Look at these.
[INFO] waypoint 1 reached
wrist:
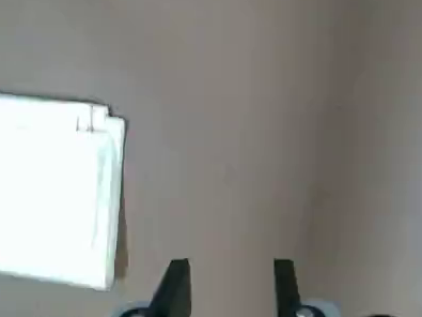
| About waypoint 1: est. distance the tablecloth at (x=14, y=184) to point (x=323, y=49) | 46.6 cm |
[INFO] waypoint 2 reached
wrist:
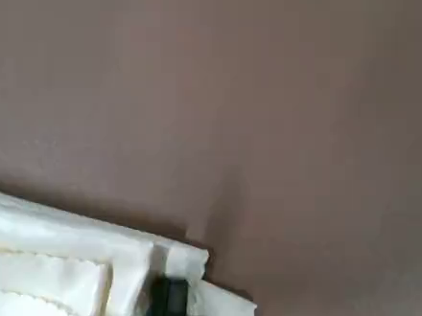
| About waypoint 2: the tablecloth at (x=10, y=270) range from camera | 15.3 cm |
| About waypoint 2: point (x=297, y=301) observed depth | 14.7 cm |
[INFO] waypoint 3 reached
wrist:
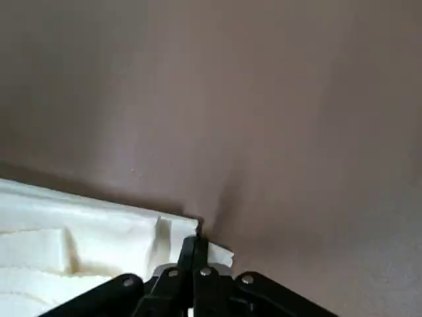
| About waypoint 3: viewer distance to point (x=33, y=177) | 17.1 cm |
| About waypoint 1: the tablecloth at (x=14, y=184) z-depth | 62.0 cm |
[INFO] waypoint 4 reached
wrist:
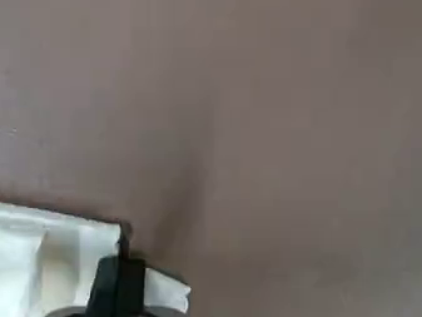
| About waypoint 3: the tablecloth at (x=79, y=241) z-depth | 16.7 cm |
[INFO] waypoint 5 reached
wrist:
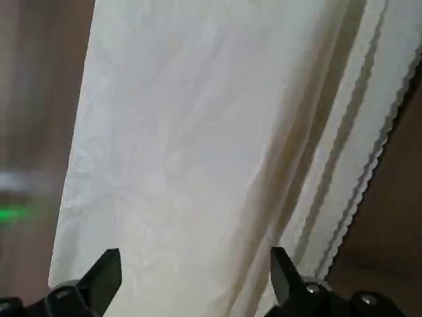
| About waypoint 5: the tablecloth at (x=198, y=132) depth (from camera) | 22.4 cm |
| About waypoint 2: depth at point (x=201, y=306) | 15.1 cm |
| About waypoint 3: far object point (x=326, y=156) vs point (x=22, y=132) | point (x=22, y=132) |
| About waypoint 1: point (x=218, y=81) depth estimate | 53.4 cm |
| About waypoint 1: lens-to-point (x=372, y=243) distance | 52.6 cm |
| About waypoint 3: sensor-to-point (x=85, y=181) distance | 16.4 cm |
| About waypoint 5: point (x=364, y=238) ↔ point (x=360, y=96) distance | 7.9 cm |
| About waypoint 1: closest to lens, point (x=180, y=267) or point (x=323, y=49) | point (x=180, y=267) |
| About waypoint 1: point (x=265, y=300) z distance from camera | 57.2 cm |
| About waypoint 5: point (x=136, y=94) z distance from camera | 28.8 cm |
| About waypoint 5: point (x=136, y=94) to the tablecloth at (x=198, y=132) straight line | 11.0 cm |
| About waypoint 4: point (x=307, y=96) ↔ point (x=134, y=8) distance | 5.8 cm |
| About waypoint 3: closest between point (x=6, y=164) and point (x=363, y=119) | point (x=363, y=119) |
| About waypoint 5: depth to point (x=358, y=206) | 14.4 cm |
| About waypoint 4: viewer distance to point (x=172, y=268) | 15.6 cm |
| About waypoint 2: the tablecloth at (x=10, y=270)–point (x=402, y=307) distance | 15.9 cm |
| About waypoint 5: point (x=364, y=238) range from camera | 14.2 cm |
